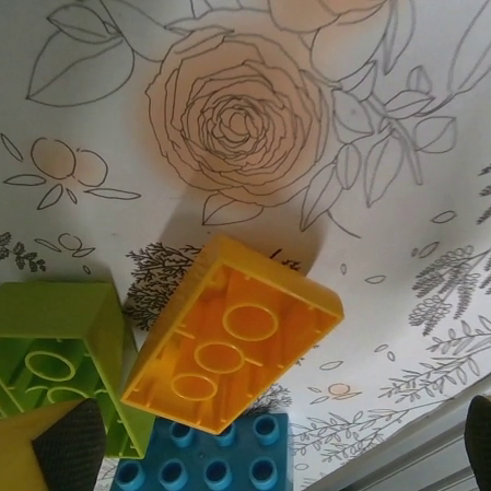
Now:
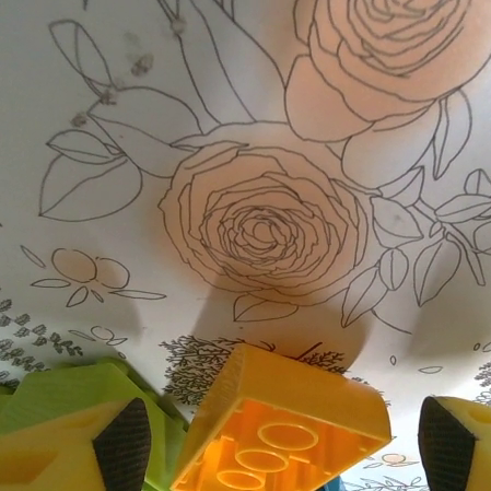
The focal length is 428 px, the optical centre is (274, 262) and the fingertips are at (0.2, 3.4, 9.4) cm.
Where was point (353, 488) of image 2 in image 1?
[300, 430]
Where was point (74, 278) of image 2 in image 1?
[51, 174]
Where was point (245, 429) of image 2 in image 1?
[209, 316]
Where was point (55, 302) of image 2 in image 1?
[26, 203]
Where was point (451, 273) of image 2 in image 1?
[395, 172]
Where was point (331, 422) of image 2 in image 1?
[294, 294]
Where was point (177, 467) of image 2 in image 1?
[132, 373]
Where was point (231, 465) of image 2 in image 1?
[187, 368]
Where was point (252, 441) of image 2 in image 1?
[213, 332]
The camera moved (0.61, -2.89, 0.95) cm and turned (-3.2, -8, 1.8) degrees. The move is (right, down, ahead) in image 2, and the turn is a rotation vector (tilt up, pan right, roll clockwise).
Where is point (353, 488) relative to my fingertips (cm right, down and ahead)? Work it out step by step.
Match in image 1: (300, 430)
Lens distortion: small
Corrected for the turn = (300, 430) rotated by (3.2, 8, -1.8) degrees = (365, 404)
Disparity in y = 404 - 488 = -84 px
Pixels from centre = 404 - 262 = 142 px
Depth = (focal length × move down - pixels from centre × move ahead) / disparity = (428 × (-2.89) - 142 × 0.95) / (-84) = (-1236.92 - 134.9) / (-84) = -1371.82 / (-84) = 16.3 cm
Right of the camera ≈ 3.1 cm
Down from the camera ≈ 8.7 cm
From the fingertips = (right, down, depth) - fingertips = (3.1, 8.7, 16.3) - (0.2, 3.4, 9.4) = (2.9, 5.3, 6.9) cm
Would the fingertips close on that exact spot? no
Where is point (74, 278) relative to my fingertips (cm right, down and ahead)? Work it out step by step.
Match in image 1: (51, 174)
Lens distortion: small
Corrected for the turn = (51, 174) rotated by (3.2, 8, -1.8) degrees = (117, 161)
Disparity in y = 161 - 278 = -117 px
Pixels from centre = 161 - 262 = -101 px
Depth = (focal length × move down - pixels from centre × move ahead) / disparity = (428 × (-2.89) - (-101) × 0.95) / (-117) = (-1236.92 - (-95.95)) / (-117) = -1140.97 / (-117) = 9.8 cm
Right of the camera = (x - centre x) × depth / focal length = (74 - 274) × 9.8 / 428 = -4.6 cm
Down from the camera = (y - centre y) × depth / focal length = (278 - 262) × 9.8 / 428 = 0.4 cm
From the fingertips = (right, down, depth) - fingertips = (-4.6, 0.4, 9.8) - (0.2, 3.4, 9.4) = (-4.8, -3.0, 0.4) cm
Would the fingertips close on that exact spot? no
